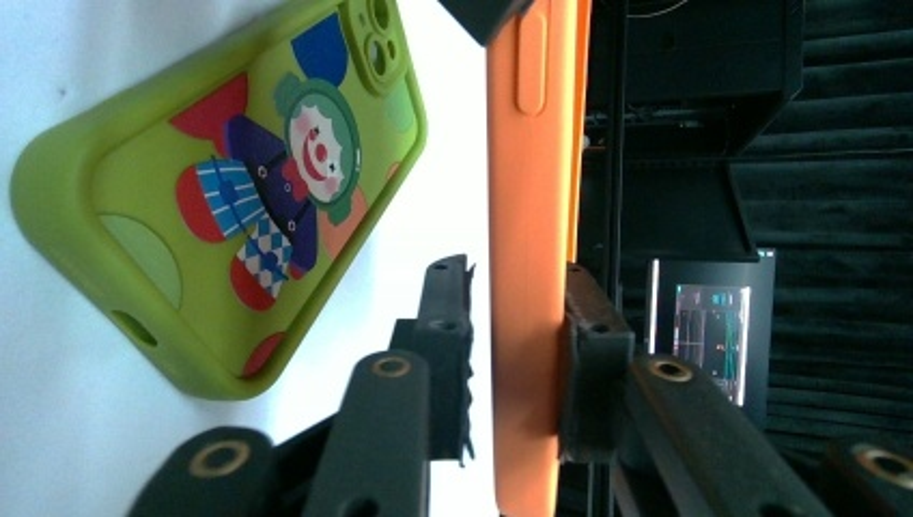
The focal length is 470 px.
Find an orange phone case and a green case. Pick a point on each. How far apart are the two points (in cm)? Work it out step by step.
Orange phone case: at (537, 50), depth ≈ 6.5 cm
Green case: at (203, 194), depth ≈ 10.5 cm
Gap across the image ≈ 7.0 cm
Depth gap = 10.5 − 6.5 = 4.0 cm
Total distance = √(gap across the image² + depth gap²) = √(7.0² + 4.0²) = 8.1 cm
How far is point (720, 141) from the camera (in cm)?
154.2
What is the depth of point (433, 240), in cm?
26.8
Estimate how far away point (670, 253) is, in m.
1.372
